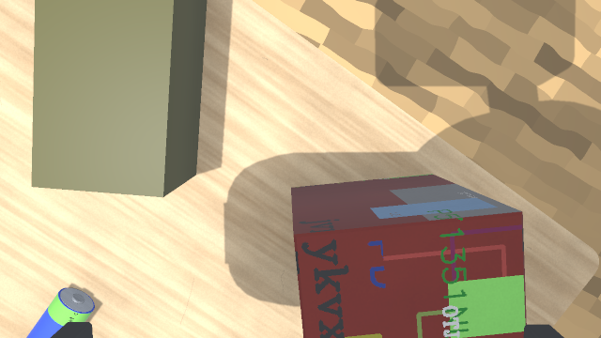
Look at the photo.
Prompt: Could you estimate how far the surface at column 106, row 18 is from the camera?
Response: Roughly 15.7 cm

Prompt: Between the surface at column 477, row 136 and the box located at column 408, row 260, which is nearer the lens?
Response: The box located at column 408, row 260

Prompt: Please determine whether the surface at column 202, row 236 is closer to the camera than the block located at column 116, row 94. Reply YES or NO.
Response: NO

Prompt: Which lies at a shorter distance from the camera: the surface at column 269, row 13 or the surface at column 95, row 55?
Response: The surface at column 95, row 55

